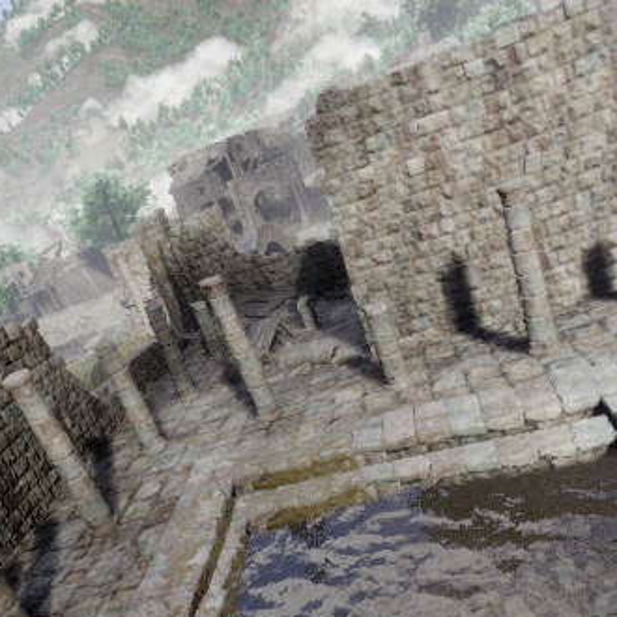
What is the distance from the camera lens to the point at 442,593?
27.1 ft

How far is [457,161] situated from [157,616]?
1261 centimetres

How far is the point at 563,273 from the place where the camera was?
16434 millimetres

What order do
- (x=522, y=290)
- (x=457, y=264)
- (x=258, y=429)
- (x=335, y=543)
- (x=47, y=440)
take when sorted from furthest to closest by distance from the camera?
1. (x=457, y=264)
2. (x=258, y=429)
3. (x=522, y=290)
4. (x=47, y=440)
5. (x=335, y=543)

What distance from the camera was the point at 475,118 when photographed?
15646 mm

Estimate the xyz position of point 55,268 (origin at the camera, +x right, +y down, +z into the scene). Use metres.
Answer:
(-32.94, -4.77, 78.37)

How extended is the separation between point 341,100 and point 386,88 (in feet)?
3.62

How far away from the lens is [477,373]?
14.3 metres

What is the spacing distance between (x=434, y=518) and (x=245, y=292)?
19.0 m

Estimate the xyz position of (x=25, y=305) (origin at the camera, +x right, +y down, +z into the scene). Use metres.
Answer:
(-37.43, 0.01, 78.77)

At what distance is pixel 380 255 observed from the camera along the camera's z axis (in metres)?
16.5

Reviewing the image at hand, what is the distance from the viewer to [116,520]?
508 inches

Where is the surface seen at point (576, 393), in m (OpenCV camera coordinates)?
(5.02, 1.65, 11.28)

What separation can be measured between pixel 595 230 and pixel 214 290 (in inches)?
387

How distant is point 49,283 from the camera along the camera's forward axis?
7935 centimetres

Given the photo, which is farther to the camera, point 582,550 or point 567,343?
point 567,343

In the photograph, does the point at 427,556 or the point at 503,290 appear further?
the point at 503,290

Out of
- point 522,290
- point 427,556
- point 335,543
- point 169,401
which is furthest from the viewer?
point 169,401

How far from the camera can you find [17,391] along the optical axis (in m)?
11.9

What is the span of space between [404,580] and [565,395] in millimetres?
4918

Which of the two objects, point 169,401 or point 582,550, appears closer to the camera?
point 582,550

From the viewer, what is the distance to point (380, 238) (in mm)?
16342

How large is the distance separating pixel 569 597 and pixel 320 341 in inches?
537
